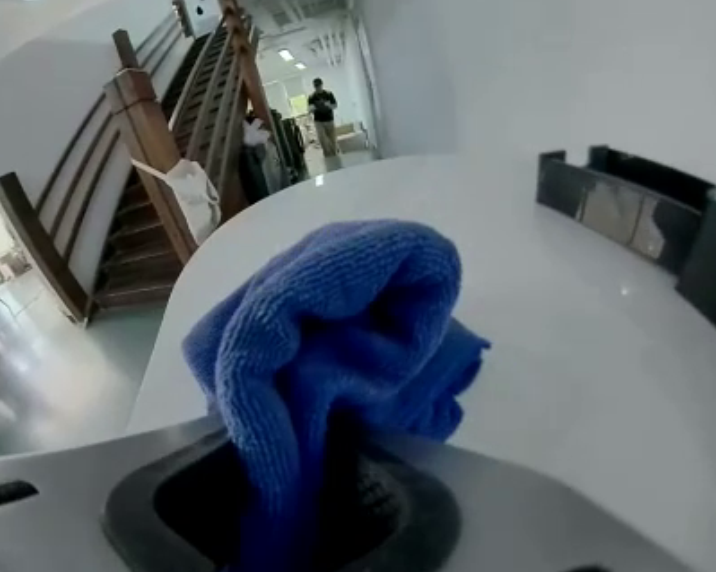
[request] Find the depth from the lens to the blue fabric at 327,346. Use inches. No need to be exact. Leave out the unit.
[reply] 3
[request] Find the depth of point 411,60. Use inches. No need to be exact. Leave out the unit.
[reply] 49
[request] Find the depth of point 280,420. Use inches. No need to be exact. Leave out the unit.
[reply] 3
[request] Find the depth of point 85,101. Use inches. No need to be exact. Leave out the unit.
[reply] 57
